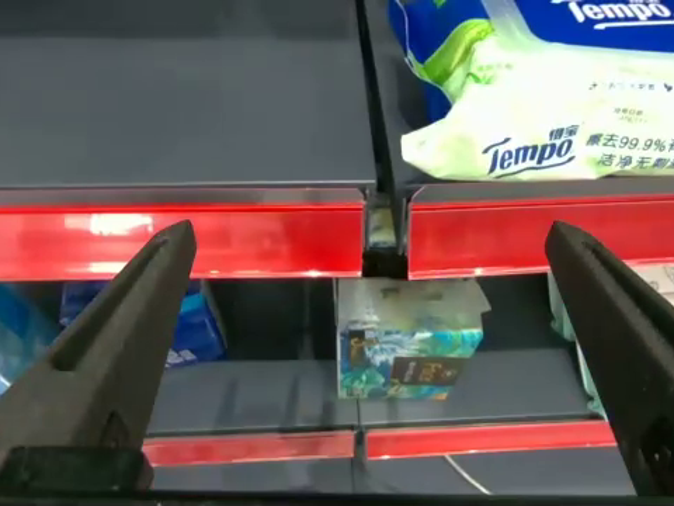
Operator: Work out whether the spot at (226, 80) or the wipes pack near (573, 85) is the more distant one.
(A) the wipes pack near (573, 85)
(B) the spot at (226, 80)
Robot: B
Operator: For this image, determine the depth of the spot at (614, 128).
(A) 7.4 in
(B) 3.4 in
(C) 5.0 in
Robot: A
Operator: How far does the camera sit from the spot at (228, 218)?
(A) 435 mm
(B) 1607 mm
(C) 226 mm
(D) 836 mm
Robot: C
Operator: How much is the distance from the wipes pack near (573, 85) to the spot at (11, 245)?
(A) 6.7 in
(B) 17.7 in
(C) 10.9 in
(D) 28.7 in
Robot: C
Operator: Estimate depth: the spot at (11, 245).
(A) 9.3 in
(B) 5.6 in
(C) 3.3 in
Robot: A
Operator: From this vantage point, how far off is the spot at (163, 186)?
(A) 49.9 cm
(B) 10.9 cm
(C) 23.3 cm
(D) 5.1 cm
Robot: C
